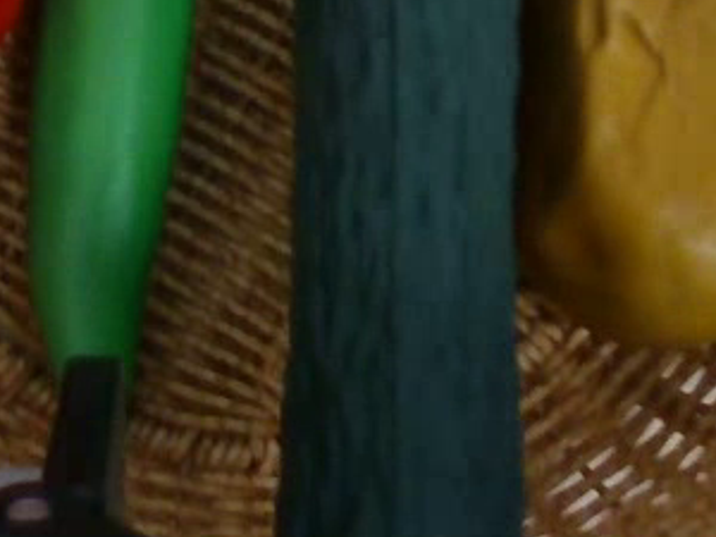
1. What's the distance to the long dark cucumber from the camera position? If something is missing from the image, reply can't see it.
21.7 cm.
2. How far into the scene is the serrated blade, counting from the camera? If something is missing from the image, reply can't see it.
can't see it
3. Measure the straight-line distance from the surface at (22, 175) to the surface at (194, 285).
3.9 cm.
4. camera to the surface at (151, 115) distance pls
25.2 cm.
5. is there a light green pepper here
Yes or no?
Yes.
6. If I'm looking through this camera, how far away is the yellow potato? If something is missing from the image, reply can't see it.
24.0 cm.
